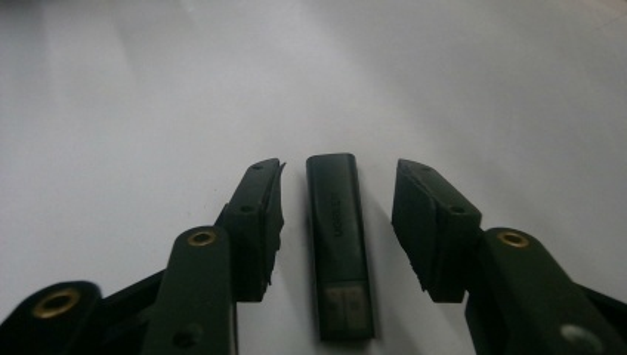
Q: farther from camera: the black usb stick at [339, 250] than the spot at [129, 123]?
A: No
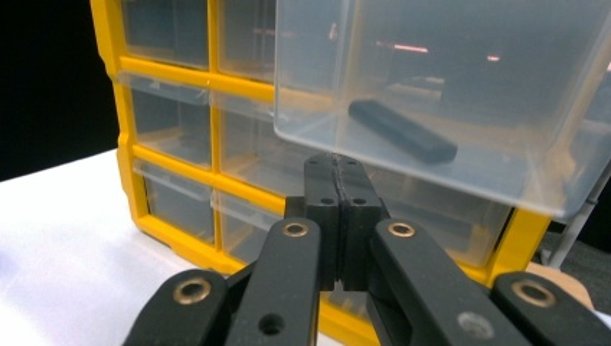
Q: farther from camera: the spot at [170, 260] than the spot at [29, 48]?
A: No
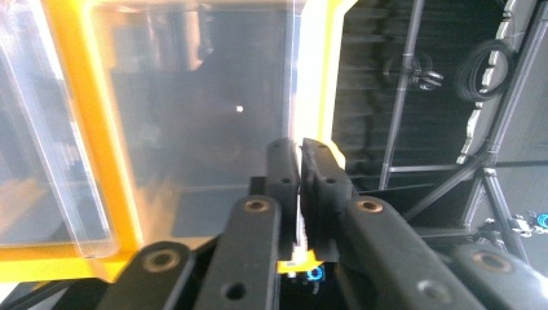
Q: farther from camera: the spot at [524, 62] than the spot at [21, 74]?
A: Yes
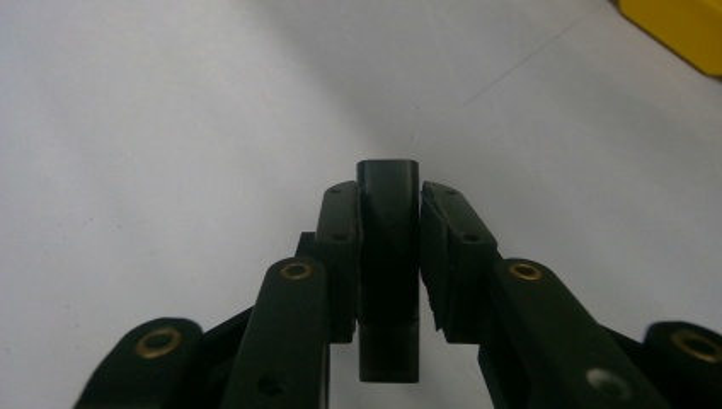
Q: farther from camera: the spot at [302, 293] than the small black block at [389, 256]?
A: No
